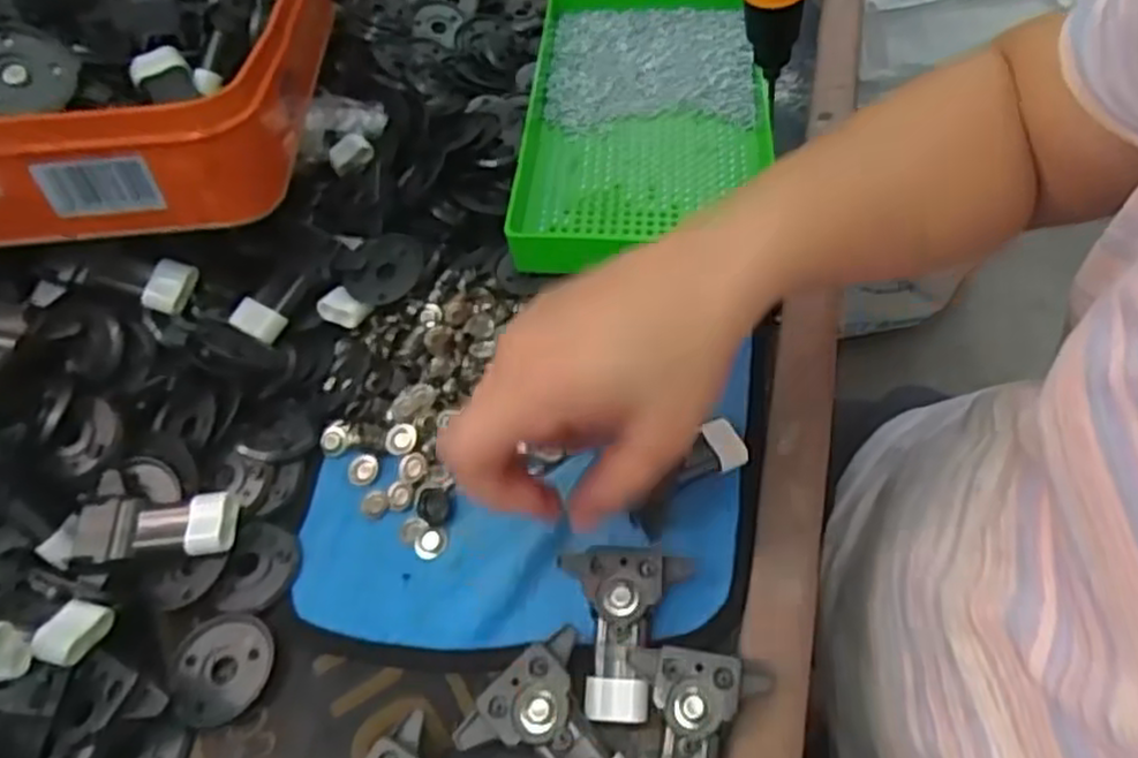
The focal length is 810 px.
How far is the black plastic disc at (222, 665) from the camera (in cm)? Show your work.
Endpoints: (219, 614), (219, 729)
Real size ≈ 4.8 cm
Apparent size = 729 − 614 = 115 px
Depth = focal length × real size / apparent size = 810 × 4.8 / 115 = 33.8 cm
